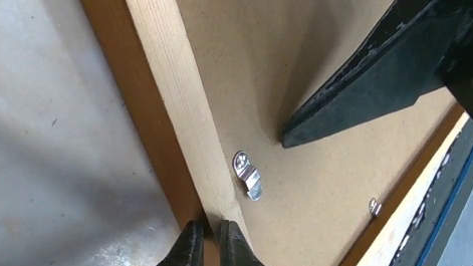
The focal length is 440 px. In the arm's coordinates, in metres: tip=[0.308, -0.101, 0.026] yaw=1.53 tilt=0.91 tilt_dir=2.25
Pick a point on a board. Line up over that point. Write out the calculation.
Board: at (260, 26)
Where the gripper would land: (212, 232)
Offset right in the picture: about 0.029 m
Offset up in the picture: about 0.067 m
Picture right, in the arm's axes = (cos(yaw), sin(yaw)) = (cos(1.53), sin(1.53)) = (0.041, 0.999)
Picture up, in the arm's axes = (-sin(yaw), cos(yaw)) = (-0.999, 0.041)
Move = offset right * picture right + offset up * picture up = 0.029 * (0.041, 0.999) + 0.067 * (-0.999, 0.041) = (-0.066, 0.032) m
Target = tip + move = (0.308, -0.101) + (-0.066, 0.032) = (0.242, -0.069) m
Distance to move = sqrt((-0.066)^2 + 0.032^2) = 0.073 m
Lined up before the move (within 0.02 m)? 0.073 >= 0.02, so no
